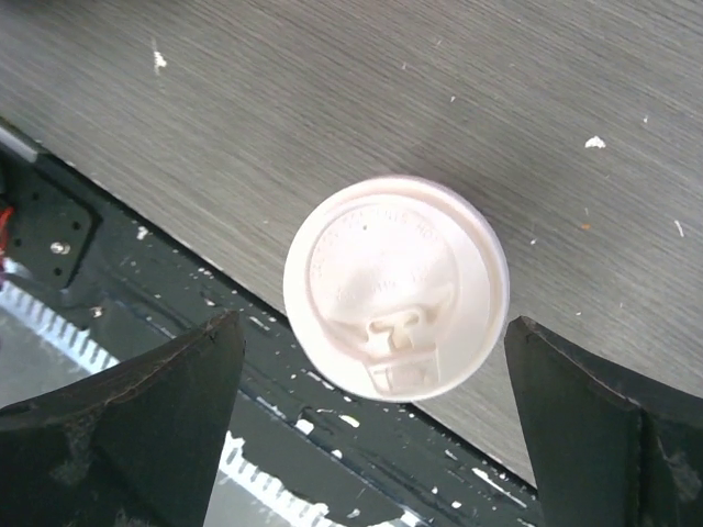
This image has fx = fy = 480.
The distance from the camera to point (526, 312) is 0.276m.
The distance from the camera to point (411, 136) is 0.282m.
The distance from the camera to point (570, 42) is 0.249m.
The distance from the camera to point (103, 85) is 0.341m.
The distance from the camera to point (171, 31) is 0.320m.
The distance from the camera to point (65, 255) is 0.362m.
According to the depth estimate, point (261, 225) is 0.320m from the camera.
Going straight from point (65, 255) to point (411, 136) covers 0.267m.
